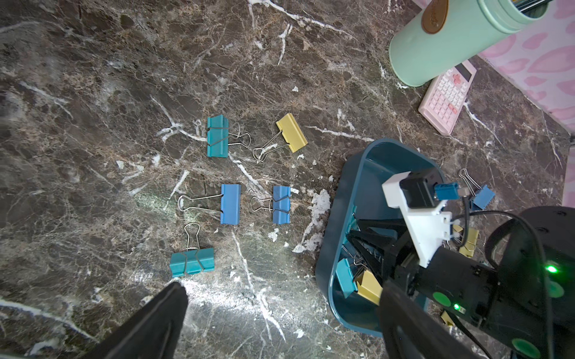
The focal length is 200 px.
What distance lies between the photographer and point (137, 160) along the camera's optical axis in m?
0.255

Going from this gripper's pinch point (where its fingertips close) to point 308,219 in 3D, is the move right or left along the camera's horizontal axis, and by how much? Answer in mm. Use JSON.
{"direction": "right", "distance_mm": 43}

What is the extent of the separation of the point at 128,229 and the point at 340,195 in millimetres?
282

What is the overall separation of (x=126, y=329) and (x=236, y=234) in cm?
22.1

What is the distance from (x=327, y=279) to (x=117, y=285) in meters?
0.254

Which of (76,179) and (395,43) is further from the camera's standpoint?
(395,43)

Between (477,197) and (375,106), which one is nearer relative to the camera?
(375,106)

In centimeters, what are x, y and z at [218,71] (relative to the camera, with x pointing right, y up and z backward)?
(-8.9, 14.6, -29.0)

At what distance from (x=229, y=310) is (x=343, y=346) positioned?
0.632 ft

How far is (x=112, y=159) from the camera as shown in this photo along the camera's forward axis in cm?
24.7

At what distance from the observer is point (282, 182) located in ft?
1.005

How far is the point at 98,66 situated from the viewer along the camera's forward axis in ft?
0.816

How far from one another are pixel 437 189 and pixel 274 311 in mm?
255

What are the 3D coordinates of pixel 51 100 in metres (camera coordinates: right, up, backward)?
(-0.267, 0.086, -0.234)

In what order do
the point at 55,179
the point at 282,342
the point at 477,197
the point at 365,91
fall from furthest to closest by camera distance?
the point at 477,197, the point at 365,91, the point at 282,342, the point at 55,179

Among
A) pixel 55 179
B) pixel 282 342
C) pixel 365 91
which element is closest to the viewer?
pixel 55 179

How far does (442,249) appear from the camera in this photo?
0.225 metres

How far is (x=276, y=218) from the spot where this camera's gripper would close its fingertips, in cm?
19.0

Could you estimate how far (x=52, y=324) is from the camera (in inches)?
8.75

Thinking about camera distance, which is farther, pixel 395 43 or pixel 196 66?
pixel 395 43

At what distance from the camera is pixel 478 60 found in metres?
0.452

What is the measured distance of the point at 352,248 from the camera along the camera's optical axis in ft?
1.082

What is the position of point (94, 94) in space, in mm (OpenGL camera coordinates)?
(-228, 97, -246)

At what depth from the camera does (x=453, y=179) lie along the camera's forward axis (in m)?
0.409

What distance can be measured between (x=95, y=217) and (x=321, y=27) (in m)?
0.418

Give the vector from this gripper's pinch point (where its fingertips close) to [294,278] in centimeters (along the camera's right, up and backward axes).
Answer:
(2.0, -8.9, -20.7)

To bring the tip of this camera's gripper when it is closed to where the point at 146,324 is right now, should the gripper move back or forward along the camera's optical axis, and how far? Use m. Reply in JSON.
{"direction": "back", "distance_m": 0.028}
